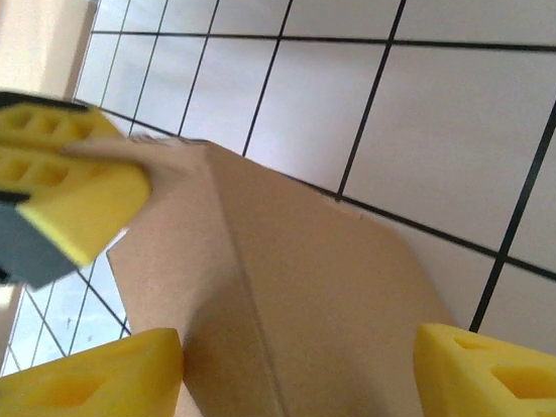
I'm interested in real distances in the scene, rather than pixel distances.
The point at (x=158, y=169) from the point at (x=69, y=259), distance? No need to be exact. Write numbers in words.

fifty-one millimetres

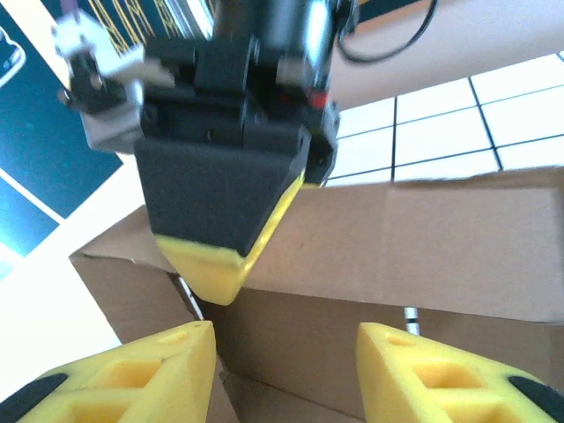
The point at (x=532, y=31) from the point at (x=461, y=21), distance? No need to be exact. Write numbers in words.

eighty-nine millimetres

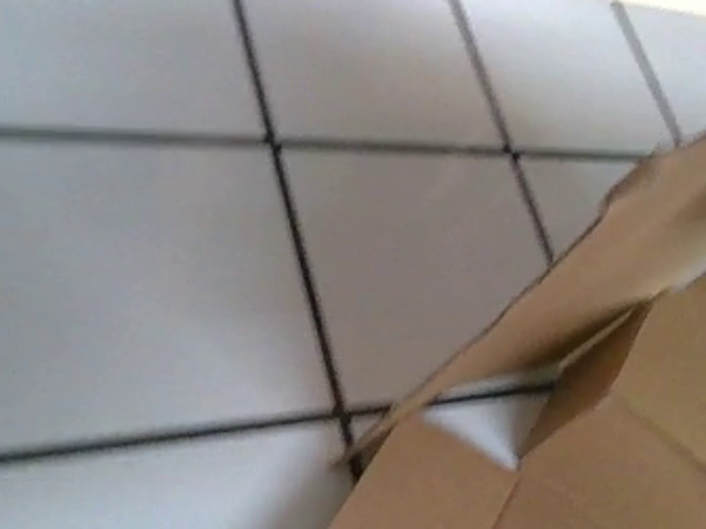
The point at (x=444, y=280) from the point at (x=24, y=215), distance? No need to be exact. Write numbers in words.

one hundred thirty-four millimetres

